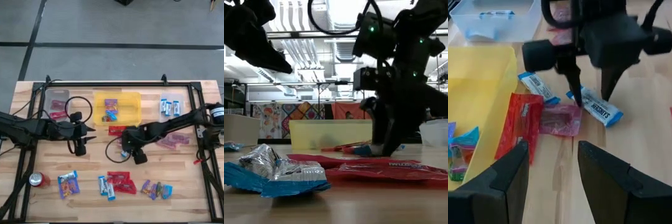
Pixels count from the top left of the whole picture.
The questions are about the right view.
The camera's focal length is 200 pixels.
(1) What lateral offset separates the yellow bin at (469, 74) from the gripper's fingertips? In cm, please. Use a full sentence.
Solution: The TCP must translate sideways to align with the yellow bin at (469, 74), by 13.9 cm to the left.
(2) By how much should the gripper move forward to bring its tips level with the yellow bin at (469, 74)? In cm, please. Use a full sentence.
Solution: The remaining forward travel before the fingers are even with the yellow bin at (469, 74) is 29.3 cm.
